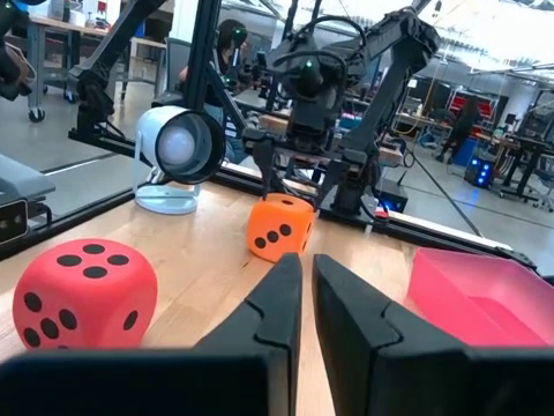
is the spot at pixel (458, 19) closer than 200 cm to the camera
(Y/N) N.
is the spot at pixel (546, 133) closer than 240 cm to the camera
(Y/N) N.
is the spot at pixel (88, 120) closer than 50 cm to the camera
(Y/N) N.
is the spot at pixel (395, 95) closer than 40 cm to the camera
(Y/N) N.
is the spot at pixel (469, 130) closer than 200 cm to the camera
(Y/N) N.
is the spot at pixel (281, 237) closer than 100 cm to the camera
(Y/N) Y.
